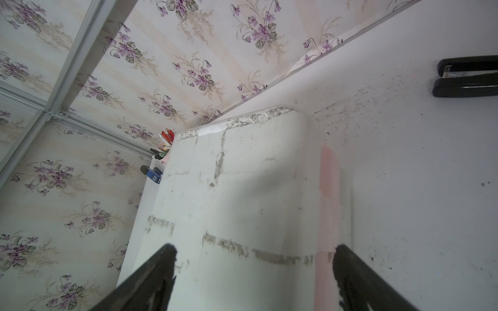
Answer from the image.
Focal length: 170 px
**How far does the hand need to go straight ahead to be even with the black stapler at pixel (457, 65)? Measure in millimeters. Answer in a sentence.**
Moving straight along its axis, the tool tip reaches the level of the black stapler at pixel (457, 65) after 225 mm.

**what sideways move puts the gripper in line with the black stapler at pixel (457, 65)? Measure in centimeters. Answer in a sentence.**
To line the gripper up with the black stapler at pixel (457, 65), it needs to move 30.2 cm right.

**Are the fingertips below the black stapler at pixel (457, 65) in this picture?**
Yes.

